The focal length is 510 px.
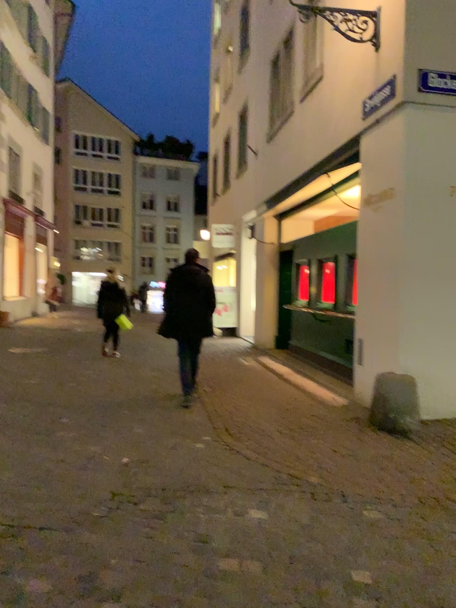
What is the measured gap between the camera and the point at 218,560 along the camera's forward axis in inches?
91.8

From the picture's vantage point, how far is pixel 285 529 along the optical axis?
265cm

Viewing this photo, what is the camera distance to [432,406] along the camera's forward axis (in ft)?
15.5

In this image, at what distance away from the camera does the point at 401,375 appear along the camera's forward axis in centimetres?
484

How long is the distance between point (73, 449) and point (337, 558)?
2135mm

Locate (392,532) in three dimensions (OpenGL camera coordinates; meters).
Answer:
(0.88, -1.25, -2.69)

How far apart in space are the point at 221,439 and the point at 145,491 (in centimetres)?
120

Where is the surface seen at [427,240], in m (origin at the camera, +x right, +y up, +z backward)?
(1.89, 0.54, -4.76)

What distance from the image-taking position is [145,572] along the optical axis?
2.22 m

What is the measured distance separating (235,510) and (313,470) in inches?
33.9

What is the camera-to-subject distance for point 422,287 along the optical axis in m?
4.77

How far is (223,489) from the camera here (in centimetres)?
314

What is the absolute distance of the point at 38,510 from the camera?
274 centimetres

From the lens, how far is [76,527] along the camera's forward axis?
2.58 m

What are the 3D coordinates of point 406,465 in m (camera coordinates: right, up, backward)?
(1.30, -1.22, -3.67)
